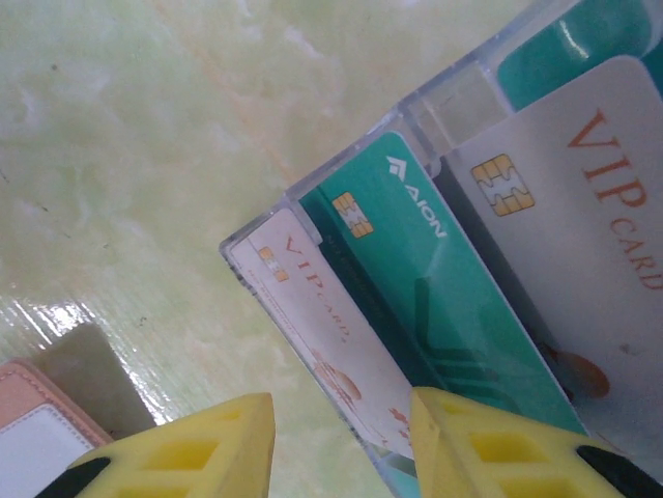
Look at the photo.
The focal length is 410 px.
Is more or less of the bigger white VIP card seen at <580, 209> found on the photo's right half than on its left half?
Answer: more
Which is nearer the left edge of the frame, the teal card seen at <414, 270> or the bigger white VIP card seen at <580, 209>?
Answer: the teal card
